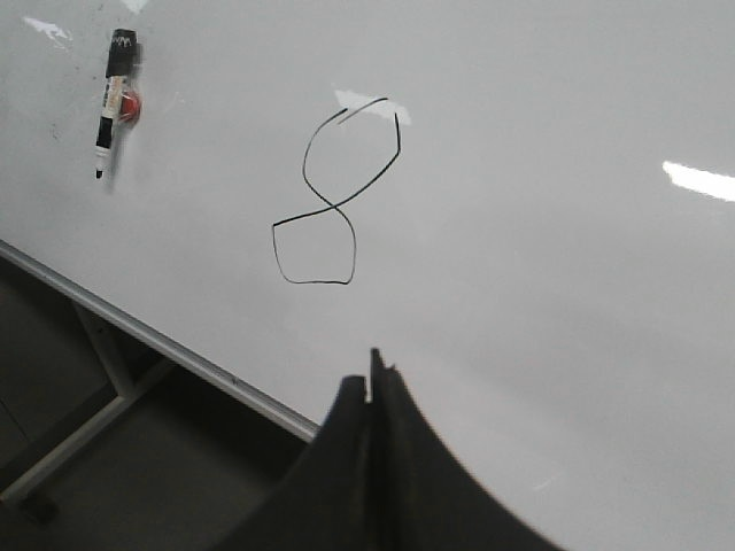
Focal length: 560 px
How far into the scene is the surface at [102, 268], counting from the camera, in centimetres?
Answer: 60.1
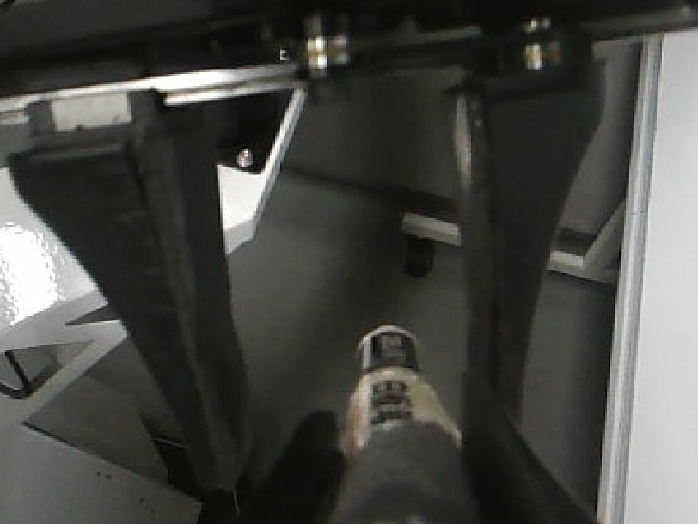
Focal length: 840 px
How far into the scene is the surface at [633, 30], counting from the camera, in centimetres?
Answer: 14.9
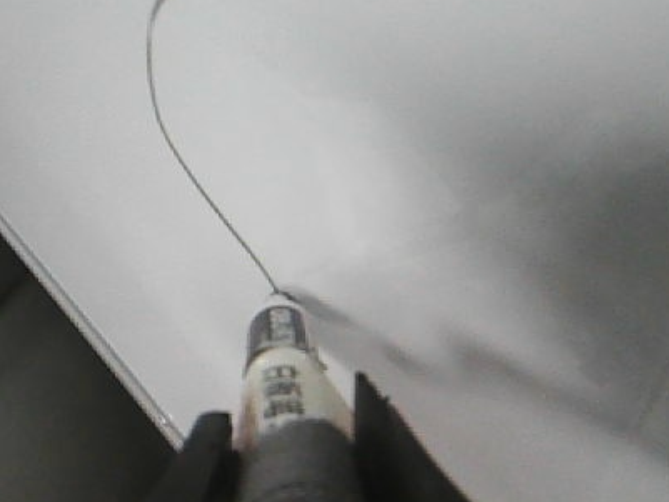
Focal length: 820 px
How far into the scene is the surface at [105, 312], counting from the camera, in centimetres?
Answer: 35.4
